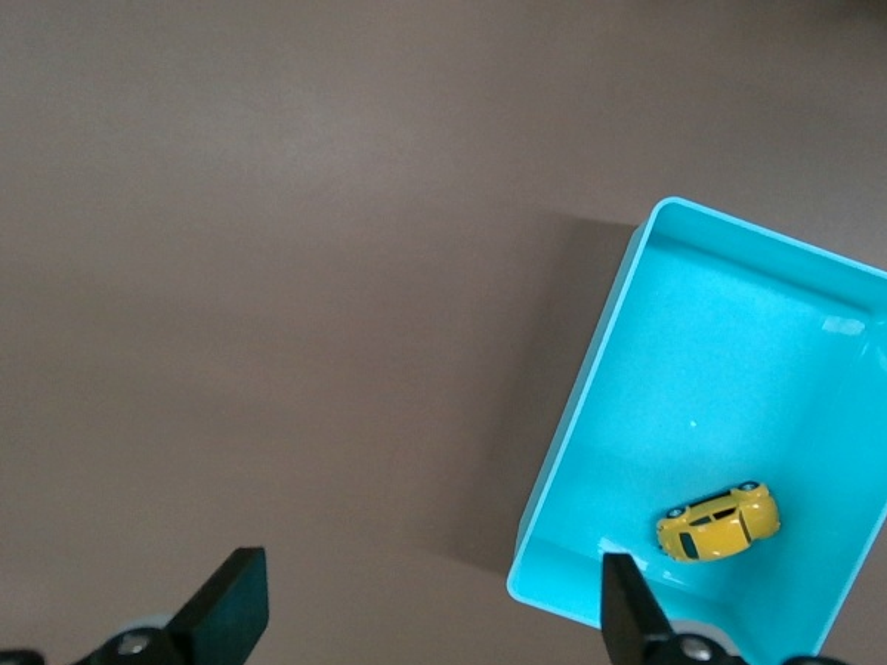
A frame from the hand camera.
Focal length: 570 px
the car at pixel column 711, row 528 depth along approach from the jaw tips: 30.9 cm
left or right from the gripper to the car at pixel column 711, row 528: Right
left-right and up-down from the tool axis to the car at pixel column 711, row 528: 21.5 cm right, then 12.4 cm down
